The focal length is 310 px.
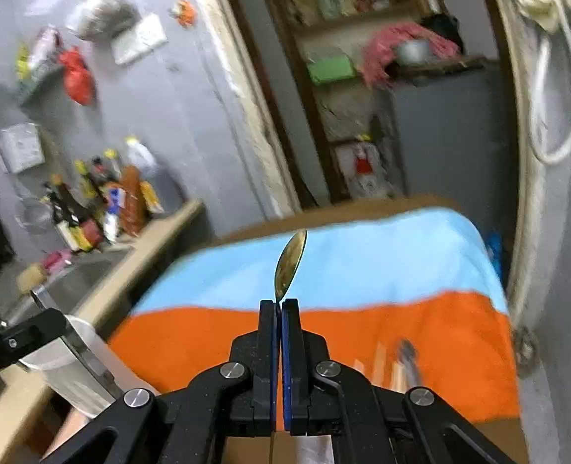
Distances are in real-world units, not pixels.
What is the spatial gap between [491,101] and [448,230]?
2.799ft

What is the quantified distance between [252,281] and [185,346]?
0.132m

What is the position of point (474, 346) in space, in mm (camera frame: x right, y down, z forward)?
(189, 113, 246)

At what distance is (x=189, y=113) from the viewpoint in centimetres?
74.0

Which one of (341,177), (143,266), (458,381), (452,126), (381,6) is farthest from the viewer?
(341,177)

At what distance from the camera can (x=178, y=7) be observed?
55.9 centimetres

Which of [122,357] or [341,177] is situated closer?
[122,357]

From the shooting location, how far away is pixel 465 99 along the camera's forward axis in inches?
34.37

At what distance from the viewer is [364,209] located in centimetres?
48.4

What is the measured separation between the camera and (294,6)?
153.6 cm

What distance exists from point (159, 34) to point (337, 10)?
4.620 feet

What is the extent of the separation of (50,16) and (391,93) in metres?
1.231

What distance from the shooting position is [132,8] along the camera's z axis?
0.577m

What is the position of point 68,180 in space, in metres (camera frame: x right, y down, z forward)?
(-0.800, -0.190, 0.914)

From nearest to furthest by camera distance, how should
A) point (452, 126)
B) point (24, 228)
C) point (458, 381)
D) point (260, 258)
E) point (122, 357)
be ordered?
1. point (458, 381)
2. point (122, 357)
3. point (260, 258)
4. point (24, 228)
5. point (452, 126)

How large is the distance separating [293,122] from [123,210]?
4.615 feet

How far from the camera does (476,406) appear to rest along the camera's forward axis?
19.6cm

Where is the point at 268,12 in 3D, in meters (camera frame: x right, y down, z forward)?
(-0.092, -1.364, 1.542)

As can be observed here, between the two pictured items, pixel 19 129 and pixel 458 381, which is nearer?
pixel 458 381

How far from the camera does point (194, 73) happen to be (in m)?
0.677

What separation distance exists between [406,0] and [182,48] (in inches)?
63.17

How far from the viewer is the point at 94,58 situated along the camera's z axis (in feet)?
2.241

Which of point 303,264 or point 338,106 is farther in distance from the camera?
point 338,106
